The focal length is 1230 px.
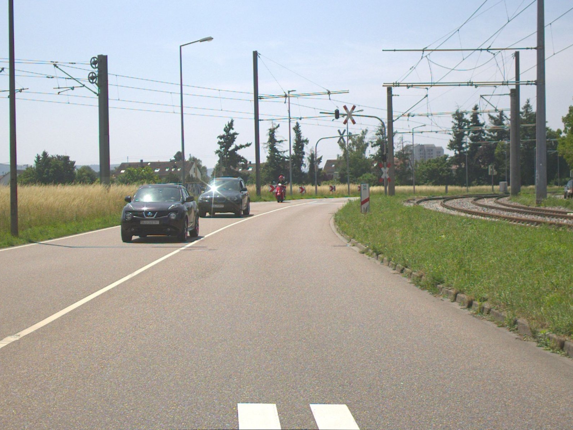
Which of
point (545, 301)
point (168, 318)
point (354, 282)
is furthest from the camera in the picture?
point (354, 282)

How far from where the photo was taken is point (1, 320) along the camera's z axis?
14390mm

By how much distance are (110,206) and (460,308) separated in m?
33.8

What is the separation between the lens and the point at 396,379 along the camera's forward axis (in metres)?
10.2

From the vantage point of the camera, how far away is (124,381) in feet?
32.5

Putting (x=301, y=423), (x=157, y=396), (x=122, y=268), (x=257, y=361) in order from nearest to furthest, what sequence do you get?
(x=301, y=423)
(x=157, y=396)
(x=257, y=361)
(x=122, y=268)

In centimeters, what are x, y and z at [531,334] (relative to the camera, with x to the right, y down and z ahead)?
(263, 128, 1322)

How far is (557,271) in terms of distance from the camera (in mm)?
15658

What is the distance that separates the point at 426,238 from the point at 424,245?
1290mm

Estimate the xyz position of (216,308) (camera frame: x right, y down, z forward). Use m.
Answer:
(-0.91, 1.21, 15.96)

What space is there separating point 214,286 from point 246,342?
22.3 feet

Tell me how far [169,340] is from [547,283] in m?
5.13

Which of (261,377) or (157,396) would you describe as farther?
(261,377)

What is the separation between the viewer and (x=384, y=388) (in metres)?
9.80

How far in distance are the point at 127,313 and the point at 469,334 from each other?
14.5 ft

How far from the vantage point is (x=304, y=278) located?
20.9 metres

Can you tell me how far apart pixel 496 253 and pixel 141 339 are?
27.5 feet

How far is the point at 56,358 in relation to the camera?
11.3 metres

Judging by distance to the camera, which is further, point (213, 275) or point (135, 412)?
point (213, 275)

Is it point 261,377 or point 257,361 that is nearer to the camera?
point 261,377

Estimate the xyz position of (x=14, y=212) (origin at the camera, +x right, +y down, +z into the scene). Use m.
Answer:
(-8.22, -0.08, 36.94)

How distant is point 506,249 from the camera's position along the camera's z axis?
1942 centimetres

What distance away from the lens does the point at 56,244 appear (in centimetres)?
3217
